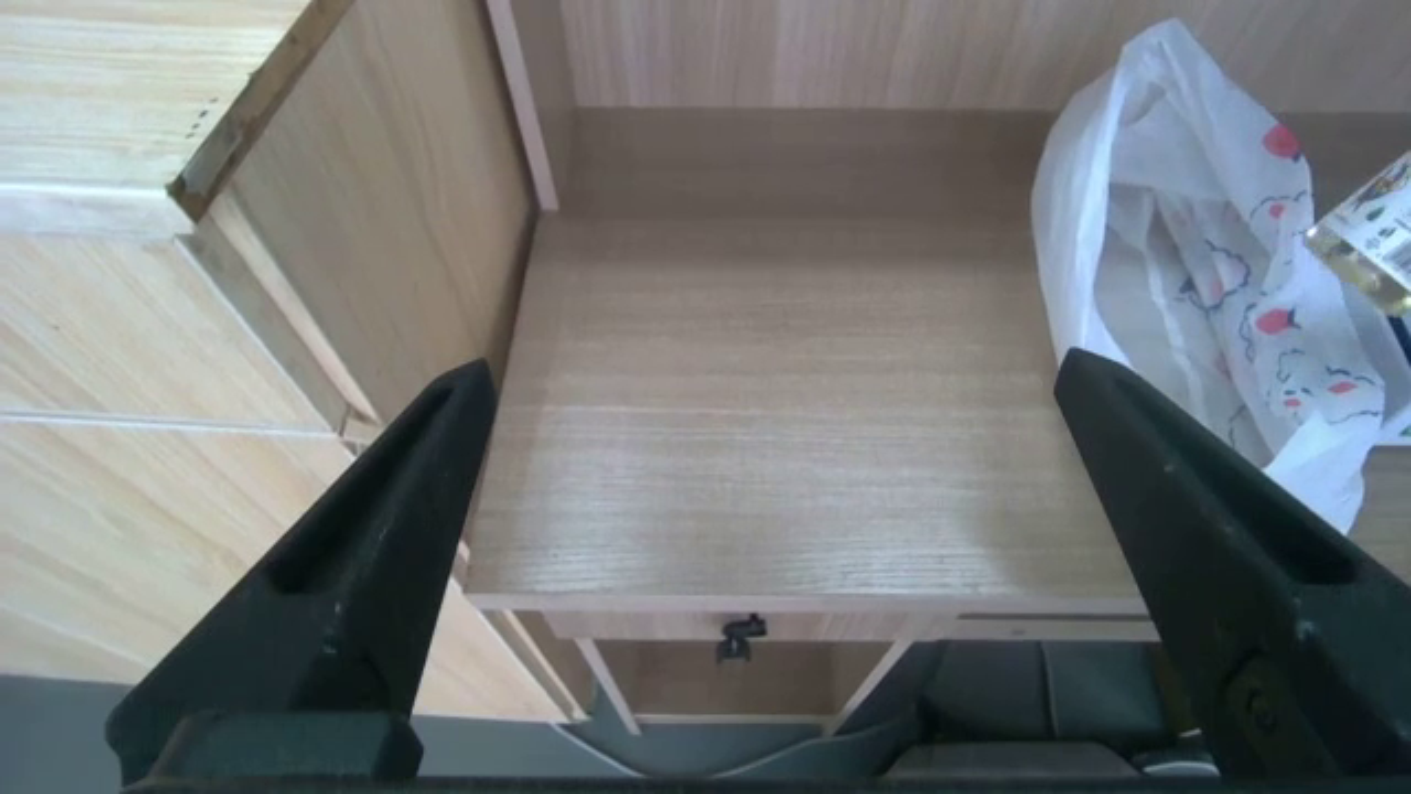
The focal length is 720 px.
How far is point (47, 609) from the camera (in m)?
0.625
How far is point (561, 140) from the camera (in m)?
0.608
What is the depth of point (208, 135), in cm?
24.5
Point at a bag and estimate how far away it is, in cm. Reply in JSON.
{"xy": [1193, 294], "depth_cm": 54.6}
